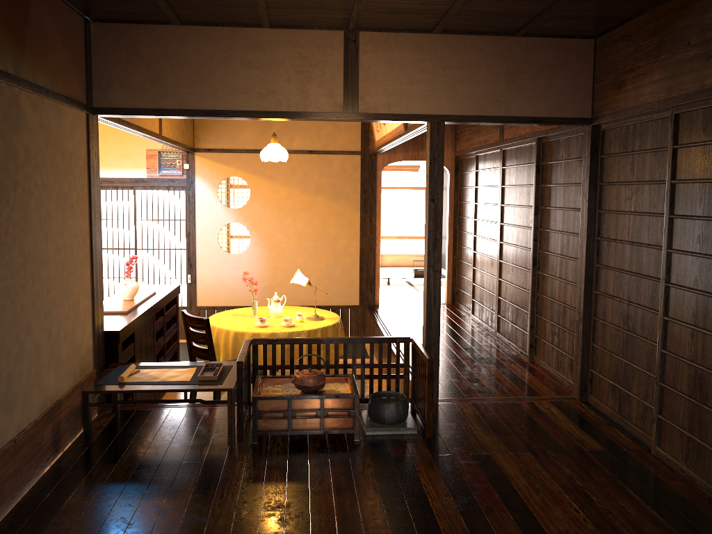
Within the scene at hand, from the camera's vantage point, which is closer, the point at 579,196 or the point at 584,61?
the point at 584,61

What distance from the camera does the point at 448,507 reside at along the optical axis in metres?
2.98

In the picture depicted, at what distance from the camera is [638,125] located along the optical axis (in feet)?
12.7

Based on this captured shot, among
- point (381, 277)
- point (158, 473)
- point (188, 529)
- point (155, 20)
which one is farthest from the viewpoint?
point (381, 277)

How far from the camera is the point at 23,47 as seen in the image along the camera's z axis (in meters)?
3.07

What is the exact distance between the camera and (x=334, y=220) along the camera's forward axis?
815 centimetres

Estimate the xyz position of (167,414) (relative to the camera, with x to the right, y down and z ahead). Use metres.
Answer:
(-1.28, 1.12, 4.18)

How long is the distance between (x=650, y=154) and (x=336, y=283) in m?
5.04

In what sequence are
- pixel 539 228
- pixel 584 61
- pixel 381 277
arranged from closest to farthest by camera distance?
pixel 584 61 < pixel 539 228 < pixel 381 277

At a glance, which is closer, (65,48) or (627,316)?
(65,48)

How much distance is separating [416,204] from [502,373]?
11.8m

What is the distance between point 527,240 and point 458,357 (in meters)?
1.25

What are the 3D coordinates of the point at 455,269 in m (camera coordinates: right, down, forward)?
(1.35, 0.27, 8.35)

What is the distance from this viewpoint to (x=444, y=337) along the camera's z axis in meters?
6.48

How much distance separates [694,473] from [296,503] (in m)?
2.08

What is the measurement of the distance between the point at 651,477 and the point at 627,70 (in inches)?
95.5

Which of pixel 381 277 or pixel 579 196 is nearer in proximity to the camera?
pixel 579 196

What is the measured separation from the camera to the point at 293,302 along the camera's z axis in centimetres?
820

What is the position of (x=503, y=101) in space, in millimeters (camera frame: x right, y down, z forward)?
(1023, -1030, 4288)

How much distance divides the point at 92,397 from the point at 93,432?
273 mm

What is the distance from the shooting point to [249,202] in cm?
803

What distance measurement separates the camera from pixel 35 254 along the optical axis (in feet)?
10.6

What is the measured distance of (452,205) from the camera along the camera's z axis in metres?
8.28
